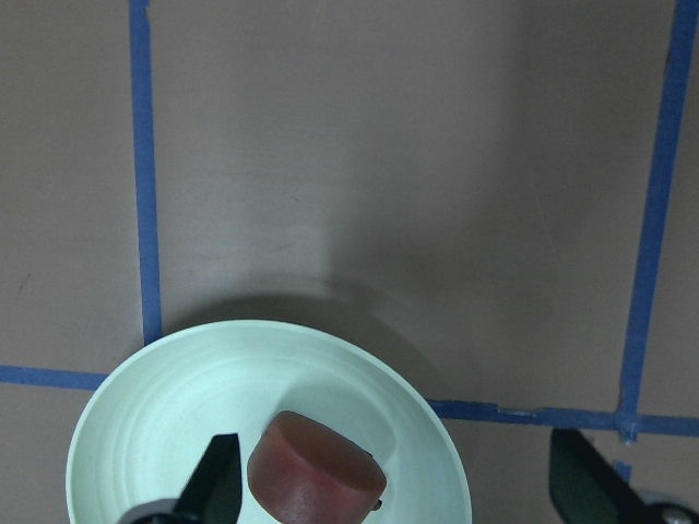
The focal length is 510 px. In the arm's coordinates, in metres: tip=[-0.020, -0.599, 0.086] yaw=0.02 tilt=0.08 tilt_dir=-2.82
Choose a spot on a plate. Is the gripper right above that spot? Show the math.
Plate: pixel (222, 377)
Where the gripper would land: (392, 373)
Error right in the image ≈ -0.086 m
Error up in the image ≈ -0.010 m
Image right, in the arm's axes = (cos(yaw), sin(yaw)) = (cos(0.02), sin(0.02)) = (1.000, 0.020)
Image up, in the arm's axes = (-sin(yaw), cos(yaw)) = (-0.020, 1.000)
Move = error right × image right + error up × image up = -0.086 × (1.000, 0.020) + (-0.010) × (-0.020, 1.000) = (-0.086, -0.012) m
New position = tip + move = (-0.020, -0.599) + (-0.086, -0.012) = (-0.106, -0.611) m
Distance to move = √((-0.086)² + (-0.012)²) = 0.087 m
Lined up (within 0.02 m)? 0.087 ≥ 0.02, so no
